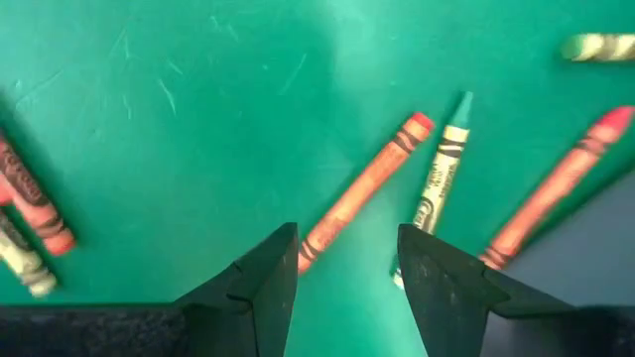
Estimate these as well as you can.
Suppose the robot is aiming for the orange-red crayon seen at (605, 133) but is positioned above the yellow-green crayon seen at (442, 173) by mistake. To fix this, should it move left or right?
right
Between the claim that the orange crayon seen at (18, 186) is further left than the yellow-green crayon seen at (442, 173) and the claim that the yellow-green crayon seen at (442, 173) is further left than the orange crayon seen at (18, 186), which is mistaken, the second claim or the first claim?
the second claim
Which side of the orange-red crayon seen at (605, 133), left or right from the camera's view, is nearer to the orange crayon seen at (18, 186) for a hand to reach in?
left
